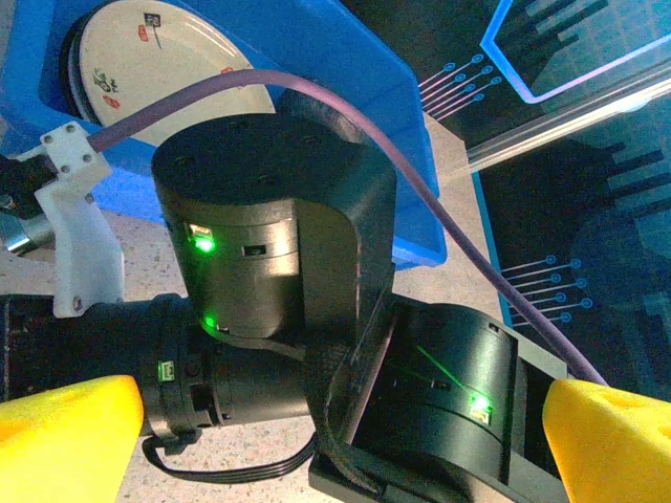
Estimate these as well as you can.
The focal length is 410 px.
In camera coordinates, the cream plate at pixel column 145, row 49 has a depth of 11 inches.
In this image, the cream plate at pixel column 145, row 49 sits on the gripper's left.
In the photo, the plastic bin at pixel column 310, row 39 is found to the left of the gripper.
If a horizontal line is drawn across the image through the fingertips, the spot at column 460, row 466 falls below it.
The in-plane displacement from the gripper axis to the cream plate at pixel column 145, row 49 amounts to 6 inches left and 3 inches up.
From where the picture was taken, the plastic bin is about 16 inches away.
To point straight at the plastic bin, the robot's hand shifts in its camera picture up.
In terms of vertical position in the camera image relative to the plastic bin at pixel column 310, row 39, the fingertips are further down.
